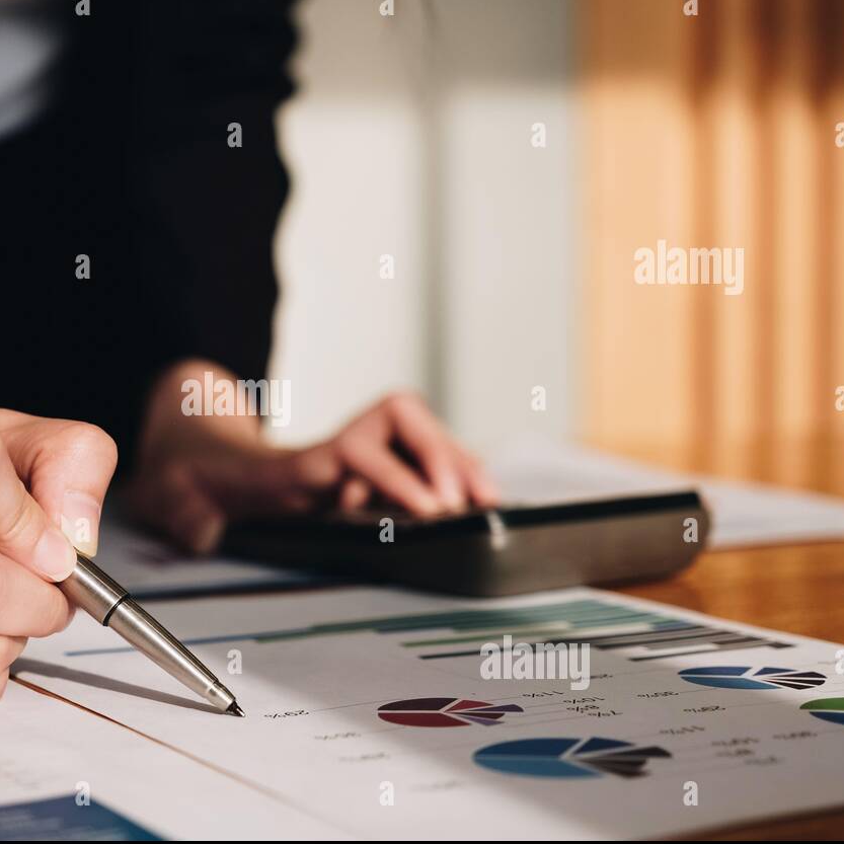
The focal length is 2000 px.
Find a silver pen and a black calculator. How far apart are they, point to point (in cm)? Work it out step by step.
Silver pen: pixel (86, 570), depth ≈ 45.5 cm
Black calculator: pixel (491, 542), depth ≈ 55.1 cm
Difference across the image ≈ 10.4 cm
Depth difference = 55.1 - 45.5 = 9.6 cm
Distance = sqrt(difference across the image^2 + depth difference^2) = sqrt(10.4^2 + 9.6^2) = 14.2 cm
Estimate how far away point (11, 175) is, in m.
0.799
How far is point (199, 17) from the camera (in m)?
0.801
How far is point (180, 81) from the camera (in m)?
0.797
